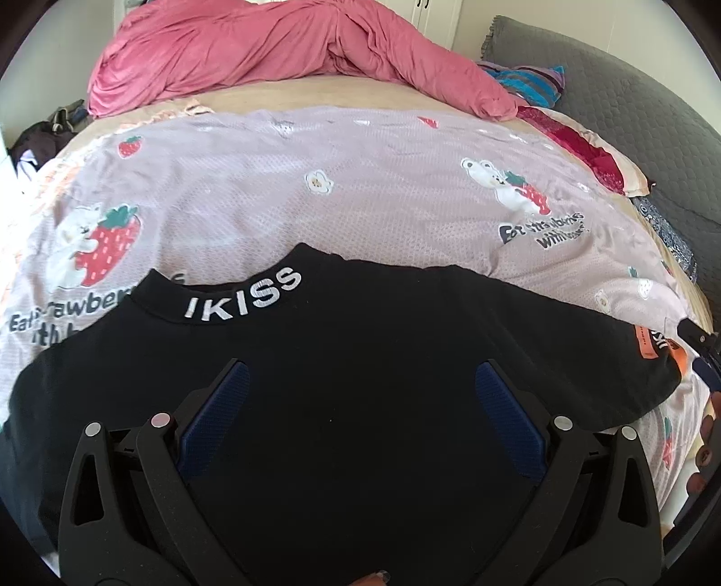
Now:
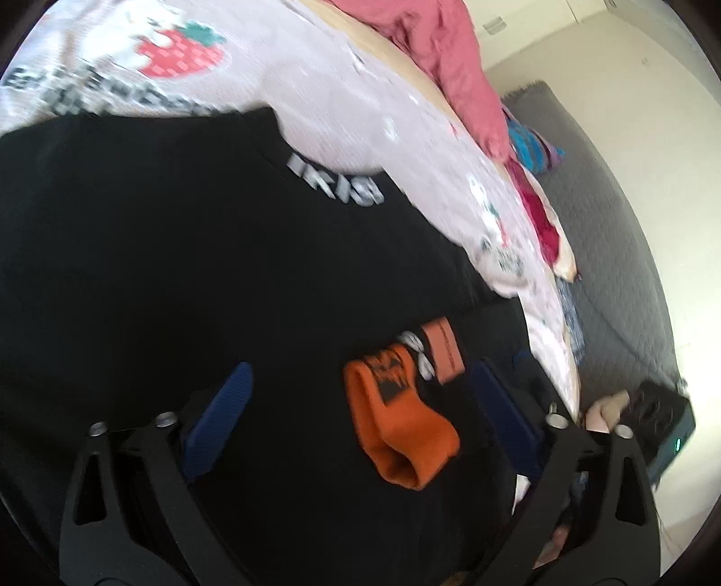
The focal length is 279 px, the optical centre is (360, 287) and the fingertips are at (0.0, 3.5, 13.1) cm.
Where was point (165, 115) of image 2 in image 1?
[101, 315]
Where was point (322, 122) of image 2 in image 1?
[232, 232]
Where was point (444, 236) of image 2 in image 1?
[420, 267]
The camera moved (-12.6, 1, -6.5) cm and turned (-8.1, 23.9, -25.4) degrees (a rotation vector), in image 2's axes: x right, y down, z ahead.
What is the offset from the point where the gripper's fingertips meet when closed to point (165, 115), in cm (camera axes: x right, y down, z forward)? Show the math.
Same point in image 1: (101, 315)
Lens distortion: too large to triangulate
Depth by eye ≈ 12.1 cm
Right of the camera ≈ -12.7 cm
Down from the camera ≈ -11.2 cm
From the fingertips = (right, down, depth) - fingertips = (-12.7, -11.2, 12.1) - (0.0, 3.5, 13.1) = (-12.7, -14.7, -1.0) cm
If I closed now, would that point be between the fingertips? no
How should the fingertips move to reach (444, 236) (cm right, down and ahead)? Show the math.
Same point in image 1: (420, 267)
Lens distortion: small
With the camera's turn undone = (420, 267) rotated by (8.1, -23.9, 25.4) degrees = (317, 230)
Shift in x = 317 - 444 = -127 px
Pixels from centre = 317 - 360 = -43 px
Depth = (focal length · move right - pixels from centre · move ahead) / shift = (279 · (-12.6) - (-43) · (-6.5)) / (-127) = (-3515.4 - 279.5) / (-127) = -3794.9 / (-127) = 29.9 cm
Right of the camera ≈ 9.5 cm
Down from the camera ≈ -5.8 cm
From the fingertips = (right, down, depth) - fingertips = (9.5, -5.8, 29.9) - (0.0, 3.5, 13.1) = (9.5, -9.3, 16.8) cm
If I closed now, would that point be between the fingertips? no
